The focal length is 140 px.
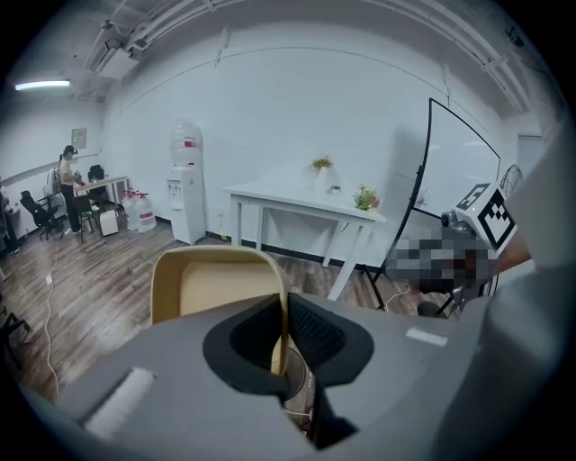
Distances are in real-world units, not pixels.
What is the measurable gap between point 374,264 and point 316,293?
0.831 meters

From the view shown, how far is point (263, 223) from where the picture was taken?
4.644 ft

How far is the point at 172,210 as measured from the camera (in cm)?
125.7

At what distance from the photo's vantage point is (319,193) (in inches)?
41.66

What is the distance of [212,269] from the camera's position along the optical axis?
0.147 m

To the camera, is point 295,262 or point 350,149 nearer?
point 350,149

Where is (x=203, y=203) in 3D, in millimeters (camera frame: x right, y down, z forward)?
(-977, -277, 1486)

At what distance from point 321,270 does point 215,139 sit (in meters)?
1.770

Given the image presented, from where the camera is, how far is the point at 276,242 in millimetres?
1480

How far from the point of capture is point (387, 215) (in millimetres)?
1148

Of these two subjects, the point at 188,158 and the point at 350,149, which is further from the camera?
the point at 188,158

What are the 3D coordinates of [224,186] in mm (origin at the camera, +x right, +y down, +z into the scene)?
(-645, -430, 1353)

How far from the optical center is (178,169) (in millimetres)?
1076

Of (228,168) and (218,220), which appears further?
(218,220)

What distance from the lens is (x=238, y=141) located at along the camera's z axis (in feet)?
3.786

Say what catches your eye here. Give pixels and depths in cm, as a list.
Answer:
- container [214,282]: 14.6 cm

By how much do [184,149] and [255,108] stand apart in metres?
0.800

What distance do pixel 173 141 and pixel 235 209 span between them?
1148mm
